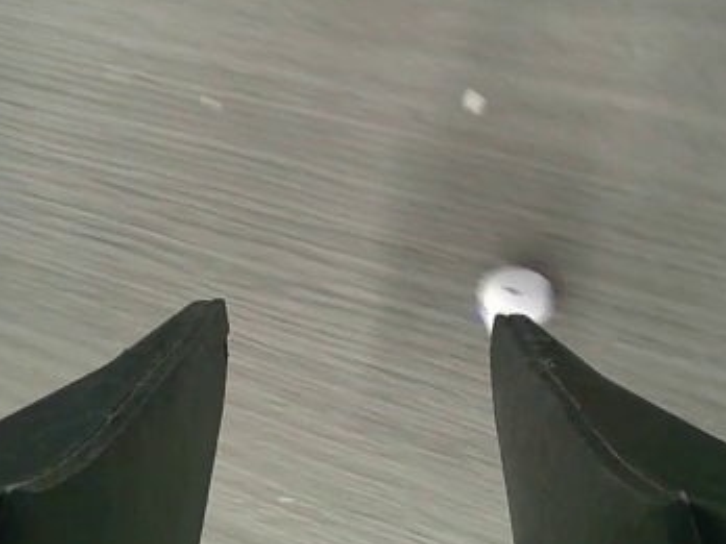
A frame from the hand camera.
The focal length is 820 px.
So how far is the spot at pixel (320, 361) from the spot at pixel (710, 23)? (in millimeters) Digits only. 140
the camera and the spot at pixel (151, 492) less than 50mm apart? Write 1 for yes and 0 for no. 0
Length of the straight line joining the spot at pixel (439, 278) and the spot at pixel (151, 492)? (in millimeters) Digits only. 136
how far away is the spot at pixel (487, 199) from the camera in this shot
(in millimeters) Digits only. 219
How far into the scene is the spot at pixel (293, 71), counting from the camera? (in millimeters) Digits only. 233
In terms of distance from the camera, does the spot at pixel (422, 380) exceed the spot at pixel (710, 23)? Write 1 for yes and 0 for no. 1
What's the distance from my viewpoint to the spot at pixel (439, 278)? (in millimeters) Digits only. 228
